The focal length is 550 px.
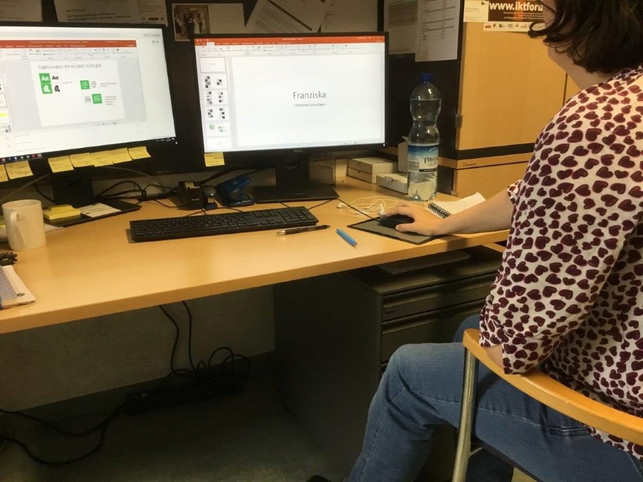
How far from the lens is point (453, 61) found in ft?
5.06

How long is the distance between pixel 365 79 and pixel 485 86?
34 centimetres

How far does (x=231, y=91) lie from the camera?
4.94 feet

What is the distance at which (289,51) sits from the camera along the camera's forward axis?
59.6 inches

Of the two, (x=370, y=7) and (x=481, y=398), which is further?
(x=370, y=7)

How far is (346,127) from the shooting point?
63.5 inches

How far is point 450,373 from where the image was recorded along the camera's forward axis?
1006mm

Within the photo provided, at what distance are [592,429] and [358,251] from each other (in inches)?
21.6

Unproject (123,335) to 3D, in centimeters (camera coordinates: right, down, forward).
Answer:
(-65, 31, 181)

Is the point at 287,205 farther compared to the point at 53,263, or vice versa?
the point at 287,205

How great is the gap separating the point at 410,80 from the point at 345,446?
3.64 ft

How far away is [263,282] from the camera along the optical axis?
1060 mm

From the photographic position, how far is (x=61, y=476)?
61.9 inches

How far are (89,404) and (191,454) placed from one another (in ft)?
1.36

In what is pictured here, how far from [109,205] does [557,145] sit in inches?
47.4

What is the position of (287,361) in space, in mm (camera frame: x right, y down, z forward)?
(-113, 397, 1817)

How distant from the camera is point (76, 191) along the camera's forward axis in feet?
4.91

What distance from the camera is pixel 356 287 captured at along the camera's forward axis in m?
1.30

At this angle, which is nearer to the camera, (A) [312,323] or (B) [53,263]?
(B) [53,263]

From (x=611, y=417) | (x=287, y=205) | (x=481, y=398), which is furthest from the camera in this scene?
(x=287, y=205)

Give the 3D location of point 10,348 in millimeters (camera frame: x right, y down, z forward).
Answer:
(-933, 321, 1652)

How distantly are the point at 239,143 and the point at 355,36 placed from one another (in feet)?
1.45

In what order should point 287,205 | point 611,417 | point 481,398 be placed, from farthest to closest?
point 287,205
point 481,398
point 611,417
